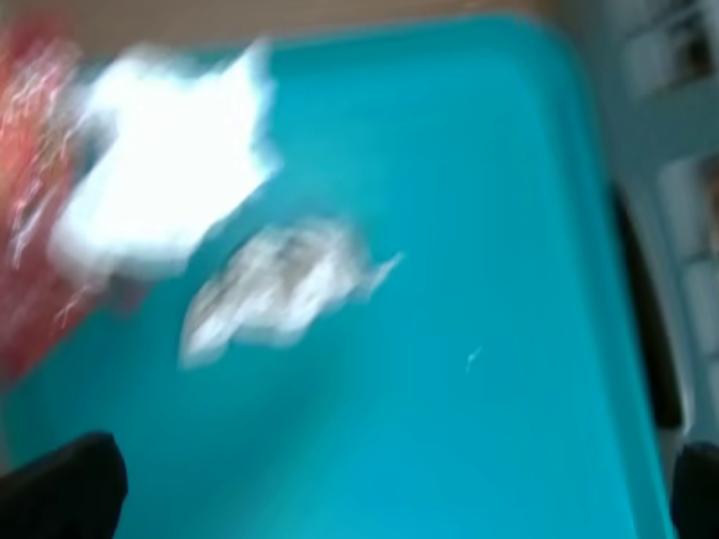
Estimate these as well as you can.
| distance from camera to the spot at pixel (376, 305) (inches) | 11.5 |
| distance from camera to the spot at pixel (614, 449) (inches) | 12.8 |
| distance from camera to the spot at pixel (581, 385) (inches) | 12.6 |
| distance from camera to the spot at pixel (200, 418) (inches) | 10.7 |
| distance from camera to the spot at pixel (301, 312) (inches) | 11.2 |
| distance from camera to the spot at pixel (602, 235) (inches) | 12.3 |
